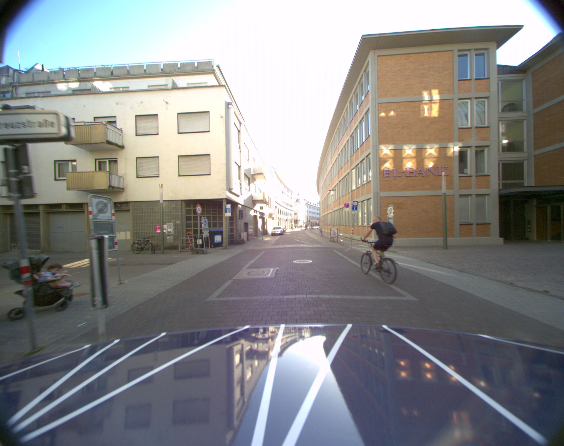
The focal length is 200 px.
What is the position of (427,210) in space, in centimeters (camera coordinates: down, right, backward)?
(-98, 971, -1335)

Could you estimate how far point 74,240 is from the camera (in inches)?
606

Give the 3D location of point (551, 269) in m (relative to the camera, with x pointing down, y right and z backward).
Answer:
(1.57, 9.53, -7.02)

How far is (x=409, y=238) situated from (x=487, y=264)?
18.0 ft

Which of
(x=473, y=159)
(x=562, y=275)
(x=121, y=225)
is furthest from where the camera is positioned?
(x=121, y=225)

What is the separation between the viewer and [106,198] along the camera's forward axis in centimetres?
1463

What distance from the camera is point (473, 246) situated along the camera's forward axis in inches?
513

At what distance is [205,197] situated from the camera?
1415 centimetres

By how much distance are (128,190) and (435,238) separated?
22.0 metres

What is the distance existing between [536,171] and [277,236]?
24.6 meters

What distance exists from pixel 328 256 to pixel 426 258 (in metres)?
4.58

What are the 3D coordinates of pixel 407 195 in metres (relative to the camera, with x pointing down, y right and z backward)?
(-2.01, 8.40, -13.41)

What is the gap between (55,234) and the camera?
15461 mm

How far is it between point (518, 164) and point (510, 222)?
15.7 feet

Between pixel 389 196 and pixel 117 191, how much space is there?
19.0 meters

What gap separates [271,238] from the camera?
24.8 metres

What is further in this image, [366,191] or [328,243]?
[328,243]

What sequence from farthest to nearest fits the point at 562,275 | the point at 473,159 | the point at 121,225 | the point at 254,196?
the point at 254,196 > the point at 121,225 > the point at 473,159 > the point at 562,275

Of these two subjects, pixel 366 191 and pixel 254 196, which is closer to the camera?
pixel 366 191

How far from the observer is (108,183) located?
526 inches

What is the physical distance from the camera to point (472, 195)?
13.1 meters

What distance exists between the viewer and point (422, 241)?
13240 mm

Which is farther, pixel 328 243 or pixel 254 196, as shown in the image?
pixel 254 196
